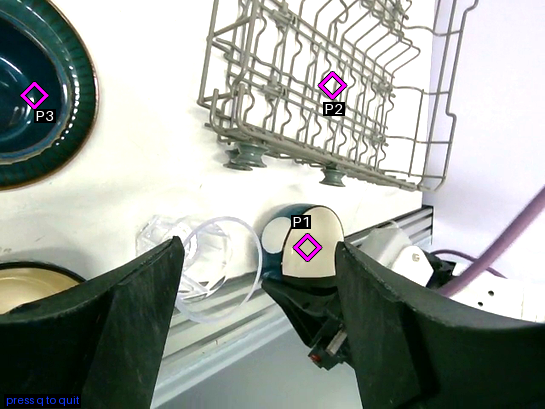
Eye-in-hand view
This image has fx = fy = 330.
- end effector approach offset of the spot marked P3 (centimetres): 11.9
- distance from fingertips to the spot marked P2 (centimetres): 36.8
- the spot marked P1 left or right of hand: right
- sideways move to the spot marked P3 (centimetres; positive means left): +15.8
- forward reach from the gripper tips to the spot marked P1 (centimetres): 14.7
